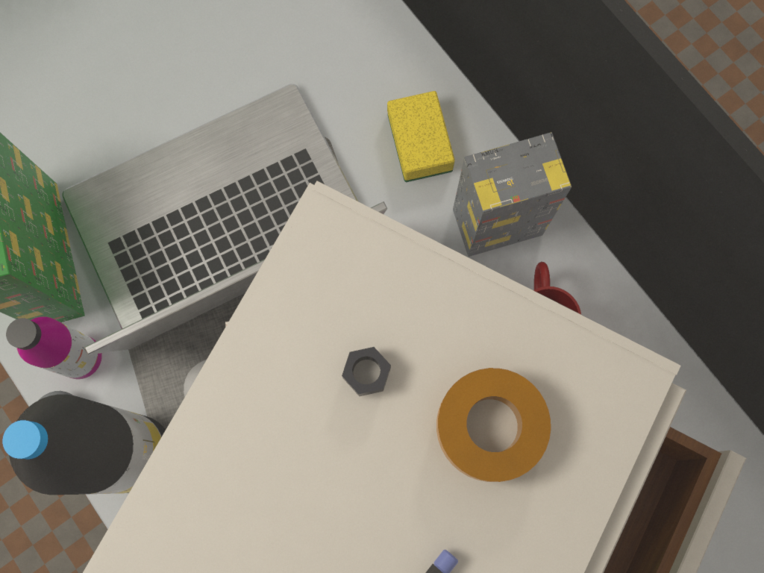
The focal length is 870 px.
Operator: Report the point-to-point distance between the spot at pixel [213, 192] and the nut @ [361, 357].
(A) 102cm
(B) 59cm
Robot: B
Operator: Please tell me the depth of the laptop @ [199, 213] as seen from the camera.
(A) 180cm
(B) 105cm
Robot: B
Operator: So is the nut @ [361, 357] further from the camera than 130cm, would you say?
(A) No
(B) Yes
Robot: A
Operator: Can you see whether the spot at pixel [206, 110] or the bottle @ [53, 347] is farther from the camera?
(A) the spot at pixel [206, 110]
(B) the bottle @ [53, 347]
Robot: A
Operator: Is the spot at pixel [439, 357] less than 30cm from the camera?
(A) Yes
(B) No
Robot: B
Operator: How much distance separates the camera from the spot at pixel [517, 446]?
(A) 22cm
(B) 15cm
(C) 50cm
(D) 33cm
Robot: C
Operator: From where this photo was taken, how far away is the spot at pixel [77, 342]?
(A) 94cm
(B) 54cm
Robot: A
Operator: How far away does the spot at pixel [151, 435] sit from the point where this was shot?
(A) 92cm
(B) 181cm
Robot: A
